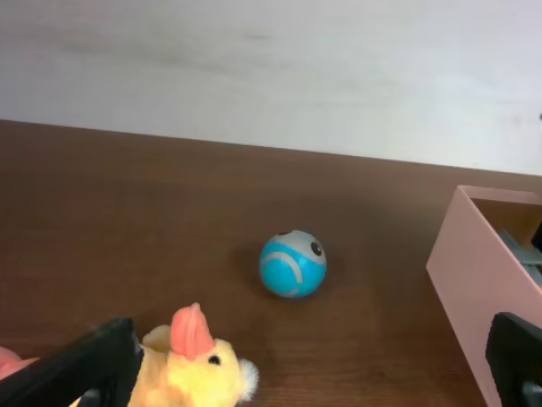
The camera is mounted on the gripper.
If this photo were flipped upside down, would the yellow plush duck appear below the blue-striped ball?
no
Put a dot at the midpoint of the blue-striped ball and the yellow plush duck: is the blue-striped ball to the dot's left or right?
right
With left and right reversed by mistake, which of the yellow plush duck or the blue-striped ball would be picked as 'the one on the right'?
the yellow plush duck
